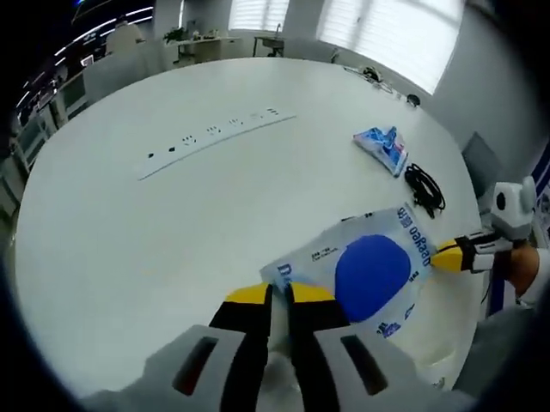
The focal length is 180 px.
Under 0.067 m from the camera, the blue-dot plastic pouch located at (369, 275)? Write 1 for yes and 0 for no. 0
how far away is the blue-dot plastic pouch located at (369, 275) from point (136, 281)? 0.223 m.
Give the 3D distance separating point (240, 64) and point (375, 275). 0.783 m.
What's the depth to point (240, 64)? 0.549 m.
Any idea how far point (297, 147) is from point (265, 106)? 0.140 m.
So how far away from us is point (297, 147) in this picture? 0.262 m.
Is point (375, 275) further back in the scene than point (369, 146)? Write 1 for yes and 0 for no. 0
